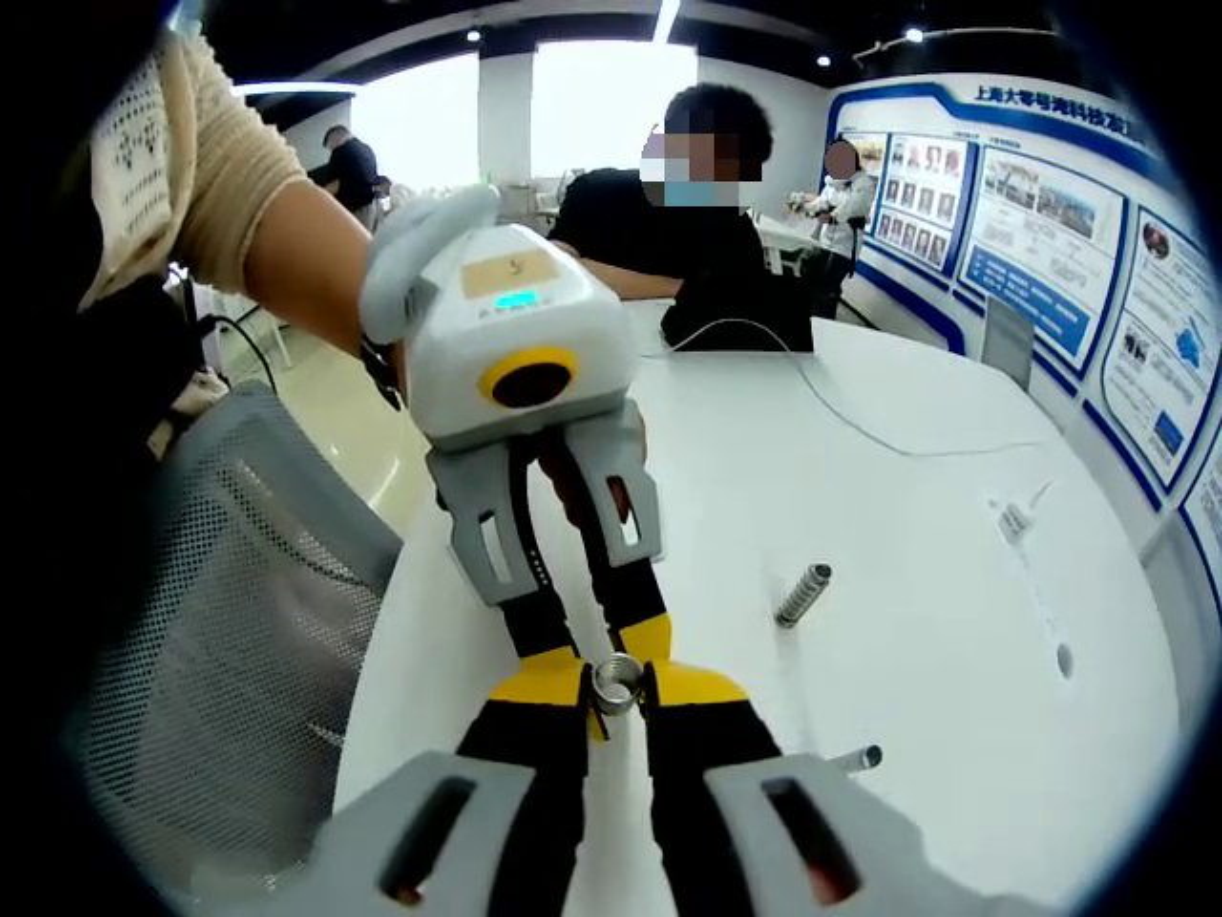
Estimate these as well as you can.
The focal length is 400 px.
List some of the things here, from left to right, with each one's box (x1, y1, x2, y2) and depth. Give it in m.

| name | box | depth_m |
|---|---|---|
| black bag | [661, 266, 813, 353] | 0.483 |
| blue face mask | [663, 181, 718, 206] | 0.590 |

